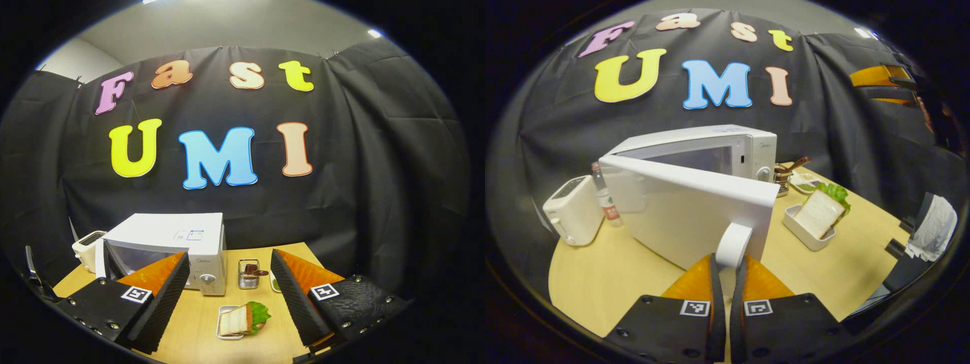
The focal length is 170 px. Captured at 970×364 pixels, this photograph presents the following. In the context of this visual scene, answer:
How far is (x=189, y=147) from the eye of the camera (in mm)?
699

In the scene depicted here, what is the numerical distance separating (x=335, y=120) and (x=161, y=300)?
40.60 inches

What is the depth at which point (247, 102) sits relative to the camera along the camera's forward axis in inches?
28.23

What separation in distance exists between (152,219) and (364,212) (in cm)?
102.2

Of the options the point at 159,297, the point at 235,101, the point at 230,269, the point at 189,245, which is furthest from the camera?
the point at 235,101

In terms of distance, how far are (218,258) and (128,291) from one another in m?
0.353

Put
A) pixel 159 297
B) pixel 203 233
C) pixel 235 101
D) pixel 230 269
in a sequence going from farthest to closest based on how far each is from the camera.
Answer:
pixel 235 101, pixel 230 269, pixel 203 233, pixel 159 297

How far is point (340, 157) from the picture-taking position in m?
0.776

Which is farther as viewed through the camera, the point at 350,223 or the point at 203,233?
the point at 350,223

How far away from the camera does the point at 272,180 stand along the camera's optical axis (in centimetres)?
77.6

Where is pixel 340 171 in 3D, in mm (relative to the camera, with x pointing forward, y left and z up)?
(780, -552, 67)

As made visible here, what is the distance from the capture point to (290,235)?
809 mm

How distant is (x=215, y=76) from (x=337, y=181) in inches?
36.07

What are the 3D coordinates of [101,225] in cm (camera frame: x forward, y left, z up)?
(62.9, 79.5, -27.9)

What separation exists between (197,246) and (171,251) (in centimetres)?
8.4

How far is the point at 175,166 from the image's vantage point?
0.699 metres

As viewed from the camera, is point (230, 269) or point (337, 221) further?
point (337, 221)

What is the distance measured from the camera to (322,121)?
0.777 m

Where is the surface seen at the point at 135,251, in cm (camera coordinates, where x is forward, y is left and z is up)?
(40.7, 35.5, -26.8)

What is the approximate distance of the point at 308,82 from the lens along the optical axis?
2.435 ft

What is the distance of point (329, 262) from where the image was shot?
29.87 inches

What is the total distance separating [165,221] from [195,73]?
828 mm

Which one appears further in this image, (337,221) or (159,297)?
(337,221)
